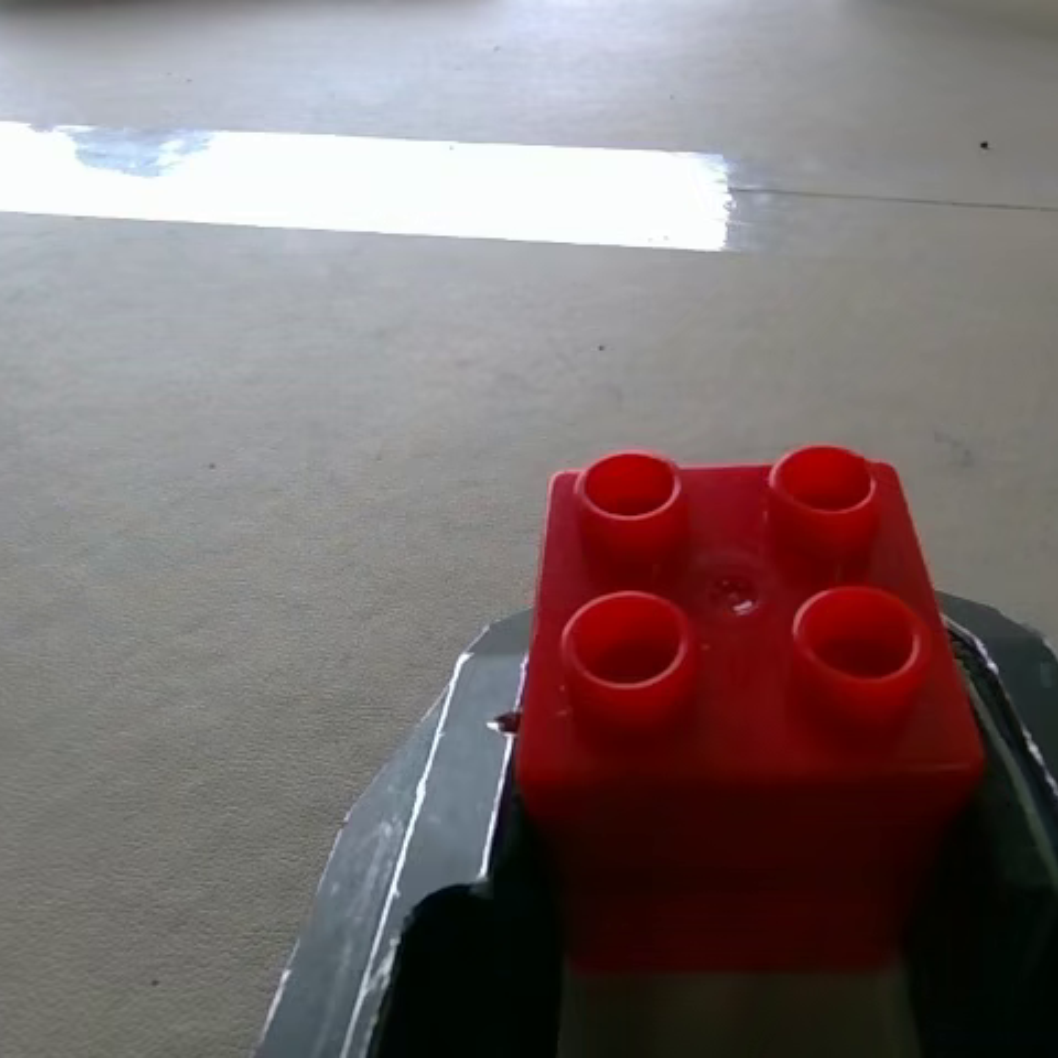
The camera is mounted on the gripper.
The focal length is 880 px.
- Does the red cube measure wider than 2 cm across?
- Yes
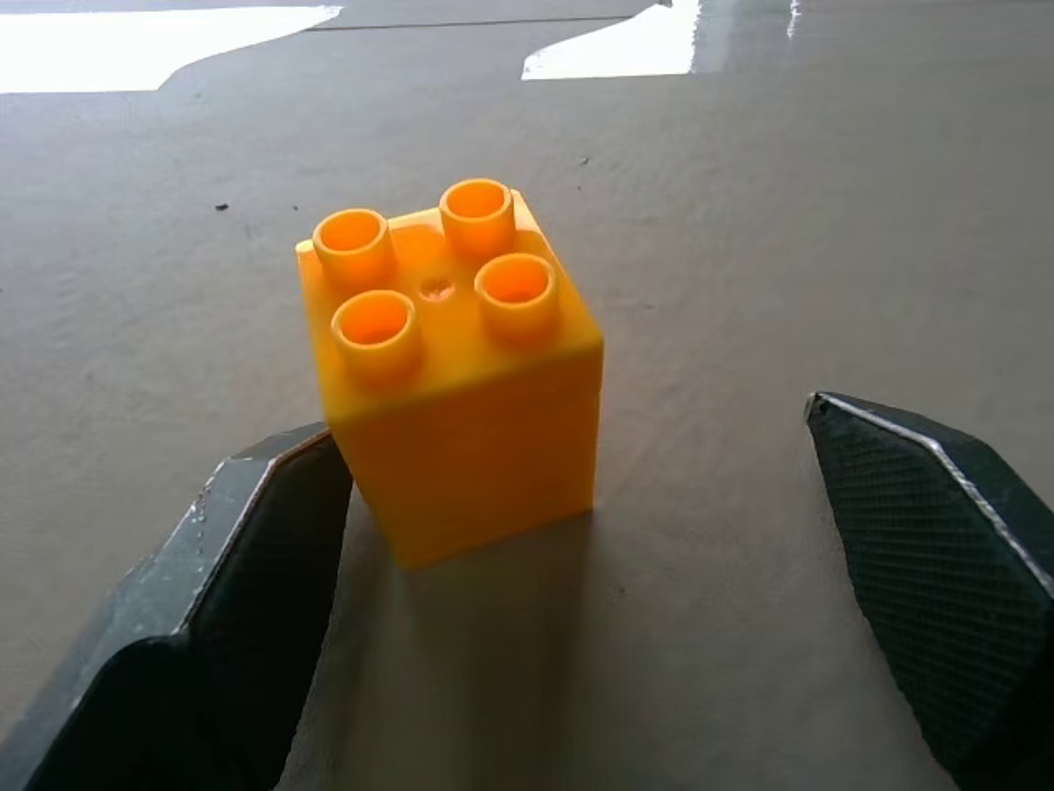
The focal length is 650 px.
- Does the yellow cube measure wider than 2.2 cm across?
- Yes
